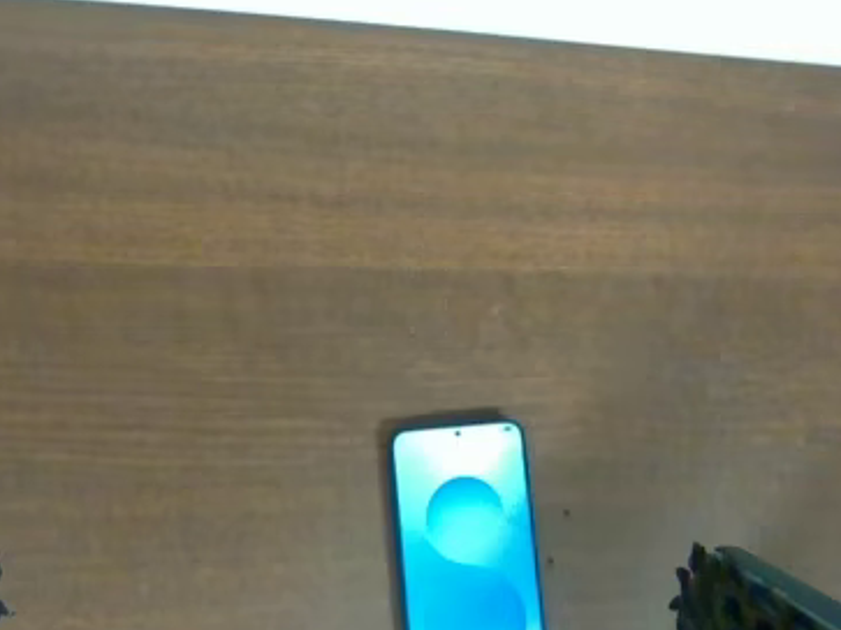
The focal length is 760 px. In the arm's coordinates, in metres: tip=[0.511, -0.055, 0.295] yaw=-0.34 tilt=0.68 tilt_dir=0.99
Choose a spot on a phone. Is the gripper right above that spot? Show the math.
Phone: pixel (471, 577)
Going straight down, the gripper lands at: (235, 493)
Error right in the picture ≈ 0.125 m
Error up in the picture ≈ -0.042 m
Picture right, in the arm's axes = (cos(yaw), sin(yaw)) = (cos(-0.34), sin(-0.34)) = (0.943, -0.333)
Picture up, in the arm's axes = (-sin(yaw), cos(yaw)) = (0.333, 0.943)
Move = error right * picture right + error up * picture up = 0.125 * (0.943, -0.333) + (-0.042) * (0.333, 0.943) = (0.104, -0.081) m
Goal = tip + move = (0.511, -0.055) + (0.104, -0.081) = (0.615, -0.136) m
Distance to move = sqrt(0.104^2 + (-0.081)^2) = 0.132 m
Lined up (within 0.02 m)? 0.132 >= 0.02, so no
